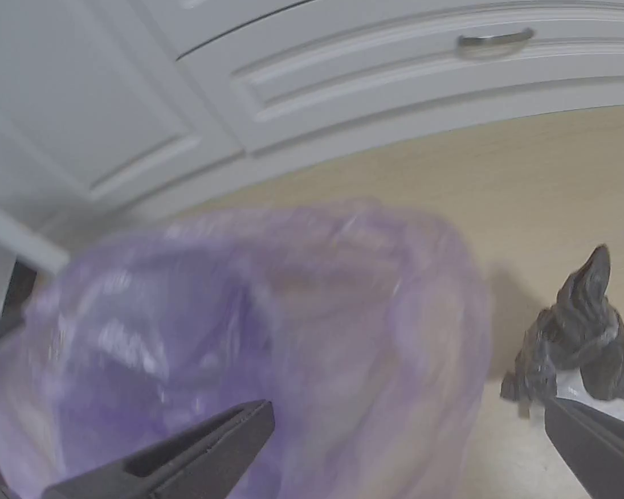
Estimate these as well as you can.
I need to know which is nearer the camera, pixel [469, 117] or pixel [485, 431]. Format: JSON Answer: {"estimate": "pixel [485, 431]"}
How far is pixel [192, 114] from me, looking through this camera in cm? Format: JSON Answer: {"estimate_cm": 41.9}
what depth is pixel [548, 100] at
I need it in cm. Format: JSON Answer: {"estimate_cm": 35.7}
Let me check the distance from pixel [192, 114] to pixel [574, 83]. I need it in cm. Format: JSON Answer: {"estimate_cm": 60.1}
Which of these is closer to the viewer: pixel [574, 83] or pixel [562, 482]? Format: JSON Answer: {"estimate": "pixel [562, 482]"}
